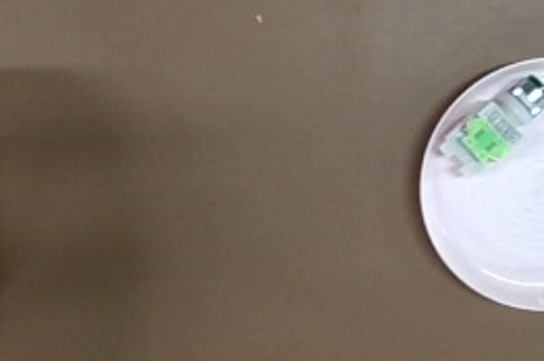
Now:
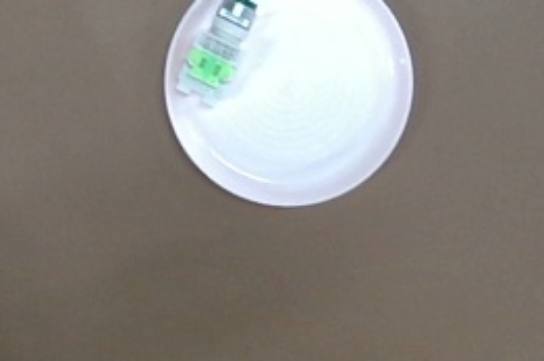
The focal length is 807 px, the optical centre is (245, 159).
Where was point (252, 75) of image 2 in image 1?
[512, 161]
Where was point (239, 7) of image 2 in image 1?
[537, 93]
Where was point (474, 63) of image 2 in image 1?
out of view
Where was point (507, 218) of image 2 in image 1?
out of view
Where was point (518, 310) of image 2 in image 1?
out of view
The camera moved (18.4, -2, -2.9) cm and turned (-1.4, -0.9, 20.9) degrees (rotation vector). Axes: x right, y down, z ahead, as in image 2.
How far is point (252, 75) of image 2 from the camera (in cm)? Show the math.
In image 1: (512, 161)
Lens distortion: small
With the camera's turn undone = (512, 161) rotated by (1.4, 0.9, -20.9) degrees = (506, 43)
Shift in x = 506 - 252 = 254 px
Pixels from centre = 506 - 245 = 261 px
Depth = (focal length · move right - pixels from centre · move ahead) / shift = (807 · 18.4 - 261 · (-2.9)) / 254 = (14848.8 - (-756.9)) / 254 = 15605.7 / 254 = 61.4 cm
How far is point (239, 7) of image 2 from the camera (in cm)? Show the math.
In image 1: (537, 93)
Lens distortion: small
With the camera's turn undone = (537, 93) rotated by (1.4, 0.9, -20.9) degrees = (505, -30)
Shift in x = 505 - 239 = 266 px
Pixels from centre = 505 - 245 = 260 px
Depth = (focal length · move right - pixels from centre · move ahead) / shift = (807 · 18.4 - 260 · (-2.9)) / 266 = (14848.8 - (-754)) / 266 = 15602.8 / 266 = 58.7 cm
